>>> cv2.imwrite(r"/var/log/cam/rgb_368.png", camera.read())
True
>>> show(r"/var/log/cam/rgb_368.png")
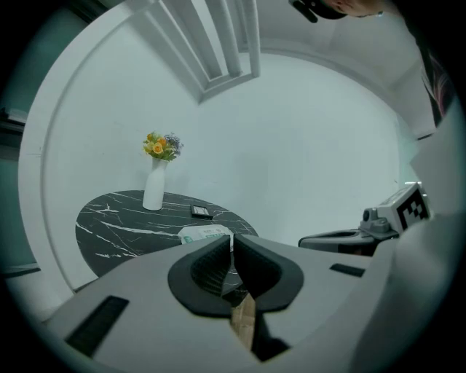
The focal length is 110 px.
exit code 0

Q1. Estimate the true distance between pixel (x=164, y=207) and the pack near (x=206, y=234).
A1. 34.2 centimeters

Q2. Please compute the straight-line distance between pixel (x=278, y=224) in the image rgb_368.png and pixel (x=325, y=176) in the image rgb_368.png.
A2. 51.8 centimeters

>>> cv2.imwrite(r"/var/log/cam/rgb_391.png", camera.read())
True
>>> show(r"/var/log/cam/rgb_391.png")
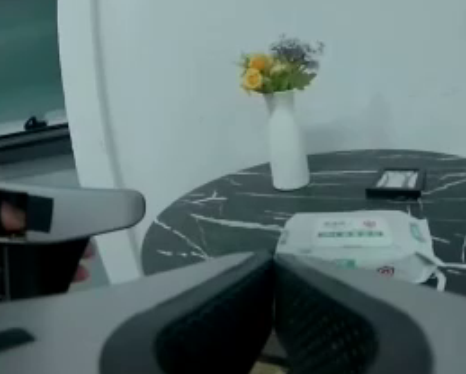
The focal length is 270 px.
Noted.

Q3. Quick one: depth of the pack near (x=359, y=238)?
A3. 29.9 centimeters

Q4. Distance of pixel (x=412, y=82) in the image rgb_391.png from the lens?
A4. 66.9 centimeters

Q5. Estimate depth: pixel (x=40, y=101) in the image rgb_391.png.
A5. 111.5 centimeters

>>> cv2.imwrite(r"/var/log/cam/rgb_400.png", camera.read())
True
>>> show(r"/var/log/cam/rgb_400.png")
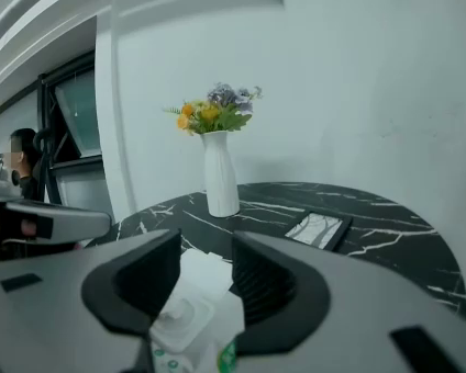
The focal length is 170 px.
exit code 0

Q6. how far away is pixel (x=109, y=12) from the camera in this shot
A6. 43.0 centimeters

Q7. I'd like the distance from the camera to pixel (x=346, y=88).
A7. 54.4 centimeters

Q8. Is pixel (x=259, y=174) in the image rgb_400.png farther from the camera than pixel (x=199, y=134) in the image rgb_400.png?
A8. yep

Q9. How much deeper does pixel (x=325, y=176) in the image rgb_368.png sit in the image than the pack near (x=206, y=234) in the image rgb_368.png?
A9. 38.9 centimeters

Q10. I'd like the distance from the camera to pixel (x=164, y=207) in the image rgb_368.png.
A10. 50.3 centimeters

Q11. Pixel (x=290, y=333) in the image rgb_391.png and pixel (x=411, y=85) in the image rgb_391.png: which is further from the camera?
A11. pixel (x=411, y=85) in the image rgb_391.png

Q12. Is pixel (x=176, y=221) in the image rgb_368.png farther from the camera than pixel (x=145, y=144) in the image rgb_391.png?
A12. nope

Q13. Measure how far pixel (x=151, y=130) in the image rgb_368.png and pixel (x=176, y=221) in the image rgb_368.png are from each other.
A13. 61.9 centimeters

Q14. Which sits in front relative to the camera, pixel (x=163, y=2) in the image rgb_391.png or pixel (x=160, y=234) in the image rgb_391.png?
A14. pixel (x=160, y=234) in the image rgb_391.png

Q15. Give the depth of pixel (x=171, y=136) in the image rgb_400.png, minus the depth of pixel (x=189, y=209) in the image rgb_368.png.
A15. 9.5 centimeters

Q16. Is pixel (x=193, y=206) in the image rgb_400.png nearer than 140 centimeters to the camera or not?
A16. yep

